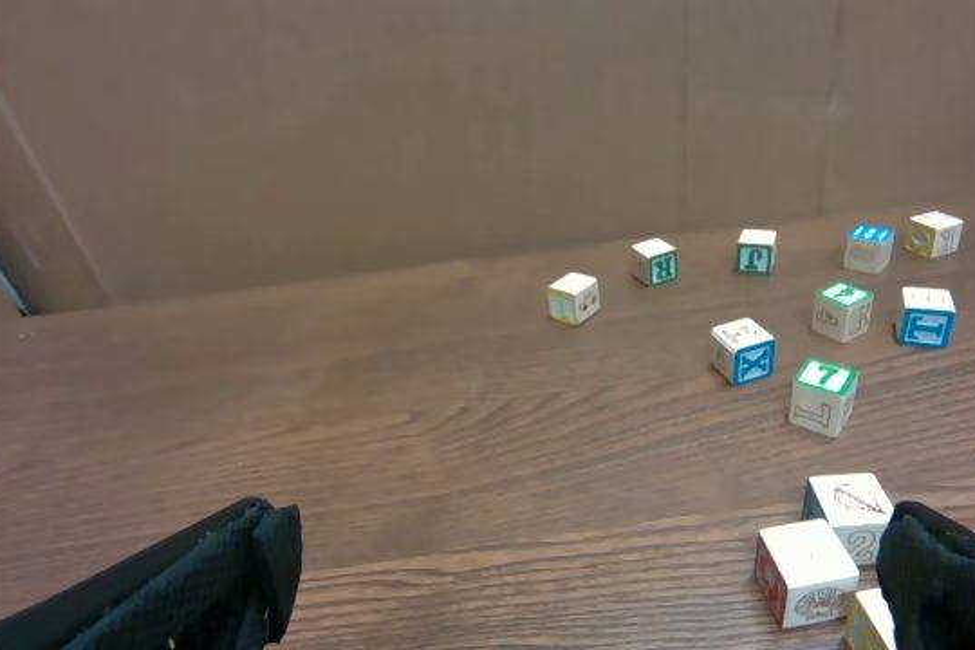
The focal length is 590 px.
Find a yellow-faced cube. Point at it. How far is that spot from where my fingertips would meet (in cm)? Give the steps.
Where the fingertips would meet: at (561, 534), depth ≈ 9.5 cm
Yellow-faced cube: at (575, 298), depth ≈ 46.3 cm
Ahead = object depth - fingertip depth = 46.3 - 9.5 = 36.8 cm
Right of the fingertips ≈ 0.7 cm
Down from the fingertips ≈ -5.6 cm
Total distance = √(ahead² + right² + down²) = √(36.8² + 0.7² + (-5.6)²) = 37.2 cm
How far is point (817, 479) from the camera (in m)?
0.274
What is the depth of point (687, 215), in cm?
62.2
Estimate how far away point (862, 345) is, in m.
0.412
